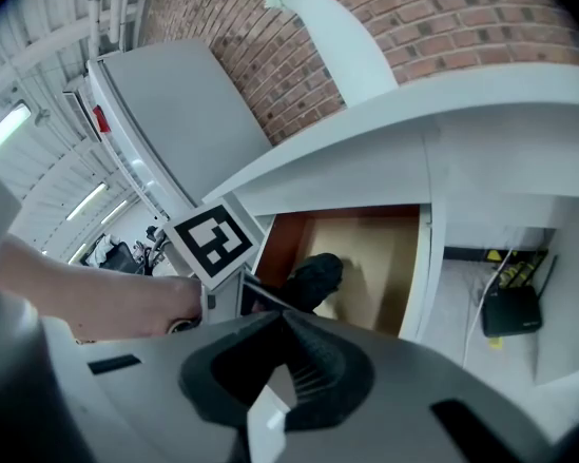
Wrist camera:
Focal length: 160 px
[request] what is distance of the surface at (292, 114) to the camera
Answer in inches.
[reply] approx. 25.1 inches
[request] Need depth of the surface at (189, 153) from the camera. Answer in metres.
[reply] approx. 0.488 metres
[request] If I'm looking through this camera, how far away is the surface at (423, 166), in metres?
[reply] approx. 0.094 metres
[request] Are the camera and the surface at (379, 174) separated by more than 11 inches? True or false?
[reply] false
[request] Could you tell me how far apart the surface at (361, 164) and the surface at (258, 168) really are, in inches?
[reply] approx. 3.4 inches
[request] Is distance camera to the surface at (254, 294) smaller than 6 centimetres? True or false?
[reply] false
